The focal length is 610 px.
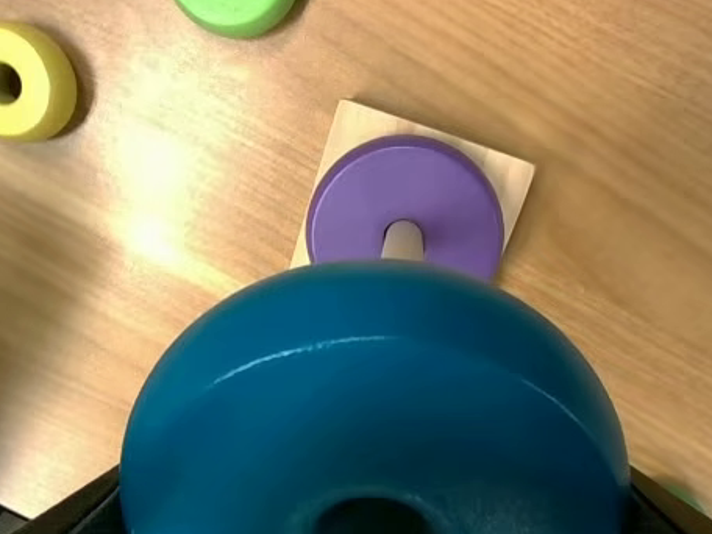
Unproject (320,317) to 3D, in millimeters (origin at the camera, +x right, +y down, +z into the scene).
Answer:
(-4, 6, 72)

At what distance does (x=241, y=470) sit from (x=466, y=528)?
3.1 centimetres

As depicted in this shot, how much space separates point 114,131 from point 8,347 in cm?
12.6

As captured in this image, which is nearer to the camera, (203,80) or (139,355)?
(203,80)

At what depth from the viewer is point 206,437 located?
7.5cm

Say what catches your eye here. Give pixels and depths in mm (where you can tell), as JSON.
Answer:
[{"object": "purple ring", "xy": [406, 195]}, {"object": "peg", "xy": [403, 239], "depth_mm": 209}, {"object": "dark blue ring", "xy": [377, 350]}]

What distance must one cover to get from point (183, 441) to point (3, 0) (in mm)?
261

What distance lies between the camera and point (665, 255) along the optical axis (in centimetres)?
26.5

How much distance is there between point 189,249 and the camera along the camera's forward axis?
0.932 feet

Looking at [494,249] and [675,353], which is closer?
[494,249]

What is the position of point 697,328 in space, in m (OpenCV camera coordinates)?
(0.157, 0.028, 0.273)

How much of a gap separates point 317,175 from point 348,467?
0.610ft

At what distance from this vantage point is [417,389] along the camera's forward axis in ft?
0.233

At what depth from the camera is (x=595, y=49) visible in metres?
0.244

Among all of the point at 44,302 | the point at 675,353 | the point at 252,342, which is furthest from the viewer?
the point at 44,302

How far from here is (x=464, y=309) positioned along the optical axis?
74mm

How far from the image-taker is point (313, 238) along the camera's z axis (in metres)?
0.242

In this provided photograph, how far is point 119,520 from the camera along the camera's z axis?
88 millimetres
